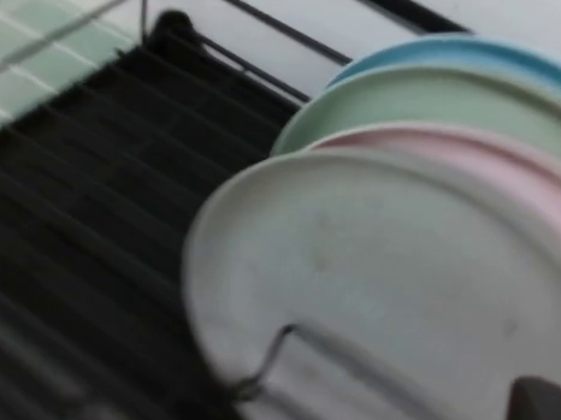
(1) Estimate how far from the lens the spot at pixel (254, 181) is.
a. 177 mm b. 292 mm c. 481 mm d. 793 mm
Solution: b.
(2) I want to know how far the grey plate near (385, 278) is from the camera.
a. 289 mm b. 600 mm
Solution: a.
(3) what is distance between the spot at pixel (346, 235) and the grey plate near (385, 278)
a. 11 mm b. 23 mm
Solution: b.
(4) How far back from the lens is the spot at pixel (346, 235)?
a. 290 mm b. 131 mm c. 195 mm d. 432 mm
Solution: a.
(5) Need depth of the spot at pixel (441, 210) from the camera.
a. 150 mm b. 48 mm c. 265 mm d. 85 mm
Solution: c.
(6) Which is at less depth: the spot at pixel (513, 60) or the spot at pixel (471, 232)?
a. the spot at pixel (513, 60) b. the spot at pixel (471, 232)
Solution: b.
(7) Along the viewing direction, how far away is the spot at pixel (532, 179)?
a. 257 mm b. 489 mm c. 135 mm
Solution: a.
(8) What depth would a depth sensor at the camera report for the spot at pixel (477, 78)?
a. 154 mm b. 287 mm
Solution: b.
